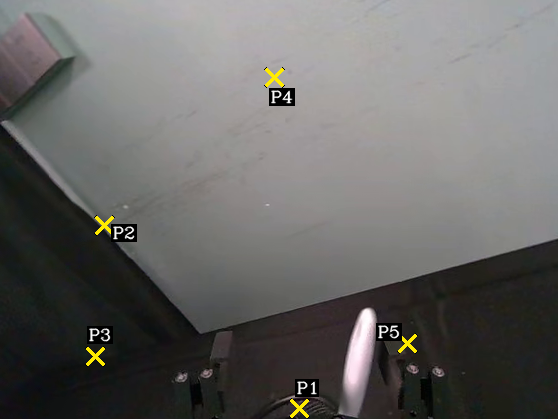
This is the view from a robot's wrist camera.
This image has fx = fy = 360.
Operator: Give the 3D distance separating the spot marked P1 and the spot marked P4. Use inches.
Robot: The 3D distance between the spot marked P1 and the spot marked P4 comes to 21.2 inches.
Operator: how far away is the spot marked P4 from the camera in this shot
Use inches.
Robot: The estimated depth of the spot marked P4 from the camera is 24.7 inches.
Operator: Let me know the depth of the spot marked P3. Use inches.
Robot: From the lens, the spot marked P3 is about 34.5 inches away.
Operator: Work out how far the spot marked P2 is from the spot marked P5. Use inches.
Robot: The segment joining the spot marked P2 and the spot marked P5 has a length of 31.3 inches.
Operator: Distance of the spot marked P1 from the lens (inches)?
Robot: The camera is separated from the spot marked P1 by 9.1 inches.
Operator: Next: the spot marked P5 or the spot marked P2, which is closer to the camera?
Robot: Measured from the camera, the closer of the spot marked P5 and the spot marked P2 is the spot marked P5.
